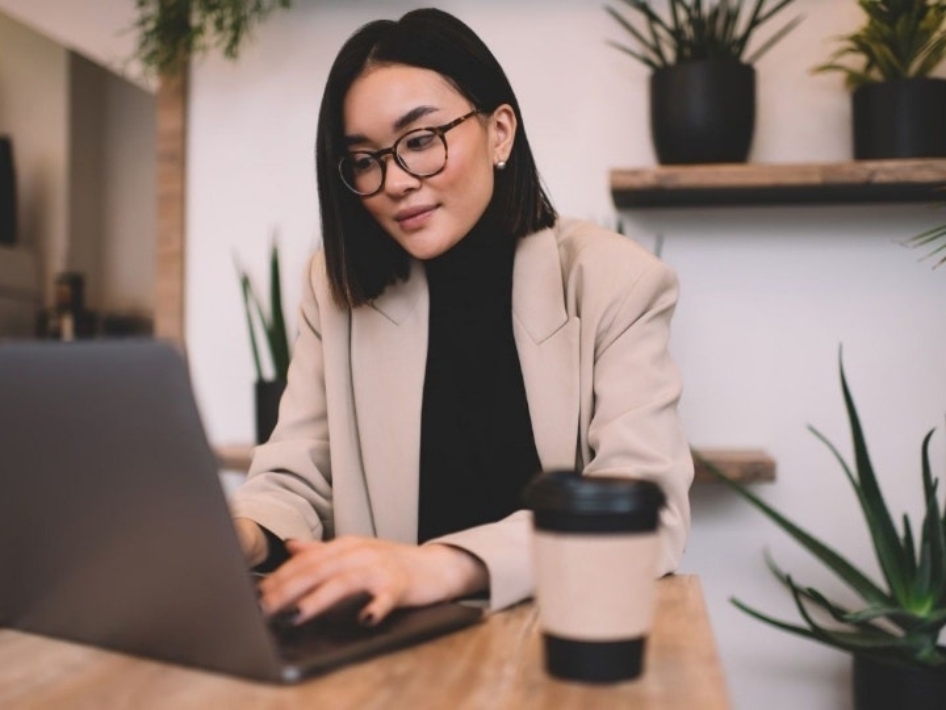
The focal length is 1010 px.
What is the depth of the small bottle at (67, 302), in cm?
415.6
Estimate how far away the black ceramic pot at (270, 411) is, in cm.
232.4
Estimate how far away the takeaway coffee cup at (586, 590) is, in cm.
64.1
